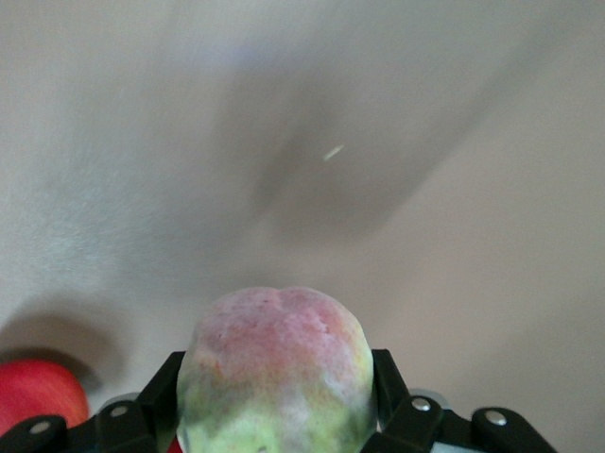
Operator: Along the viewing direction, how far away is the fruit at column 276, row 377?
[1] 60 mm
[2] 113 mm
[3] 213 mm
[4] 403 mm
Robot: [2] 113 mm
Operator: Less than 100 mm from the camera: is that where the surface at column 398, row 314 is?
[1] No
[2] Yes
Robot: [1] No
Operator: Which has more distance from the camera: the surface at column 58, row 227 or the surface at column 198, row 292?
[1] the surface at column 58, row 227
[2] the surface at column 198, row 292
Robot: [2] the surface at column 198, row 292
